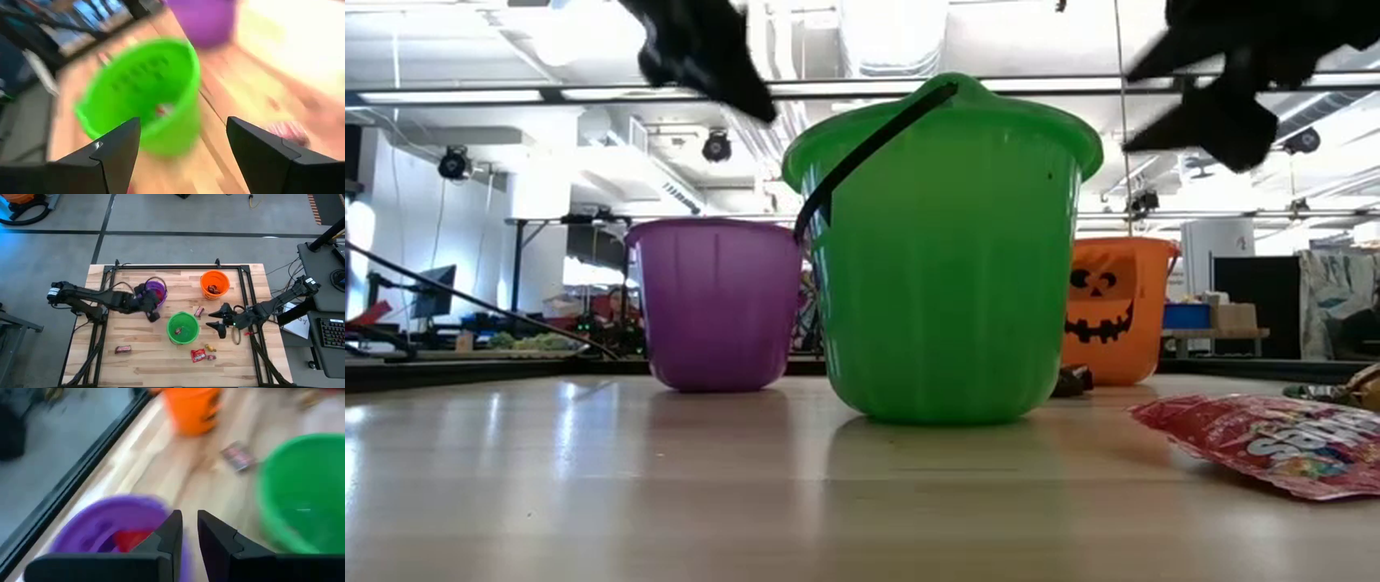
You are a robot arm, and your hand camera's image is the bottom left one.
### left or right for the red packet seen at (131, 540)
Left

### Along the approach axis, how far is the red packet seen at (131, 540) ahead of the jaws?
~5.4in

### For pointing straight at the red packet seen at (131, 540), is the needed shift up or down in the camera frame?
Down

